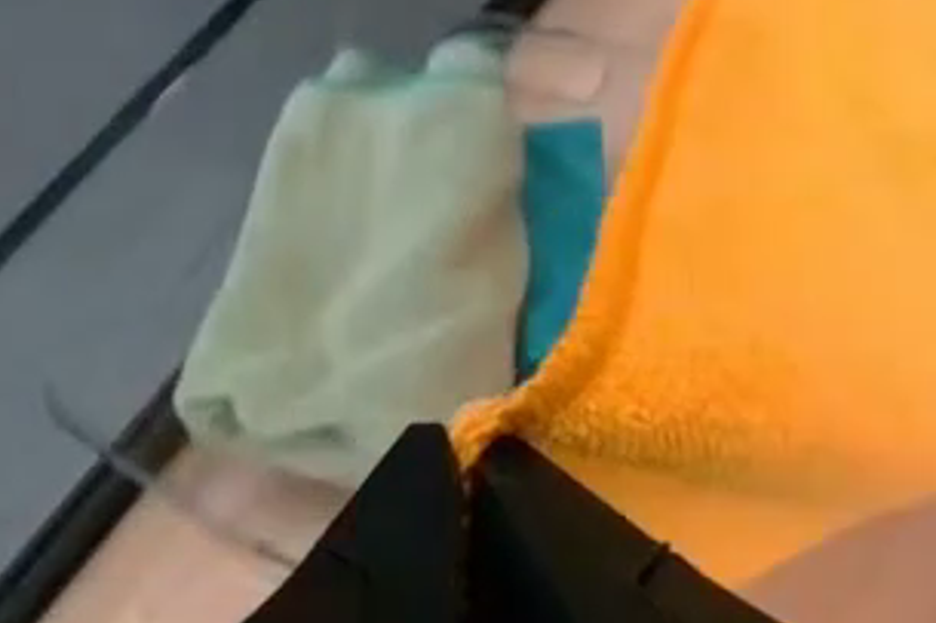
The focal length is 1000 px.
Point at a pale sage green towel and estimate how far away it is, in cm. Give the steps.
Location: (351, 342)
Endpoints: (310, 474), (473, 41)
Size in pixels = √((473 - 310)² + (474 - 41)²) = 463 px
True size ≈ 19.6 cm
Depth = focal length · true size / size in pixels = 1000 · 19.6 / 463 = 42.3 cm
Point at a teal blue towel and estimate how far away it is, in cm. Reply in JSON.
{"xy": [563, 185], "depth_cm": 44.1}
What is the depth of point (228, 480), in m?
0.465
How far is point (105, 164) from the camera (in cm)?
202.6
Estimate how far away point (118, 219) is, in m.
1.921
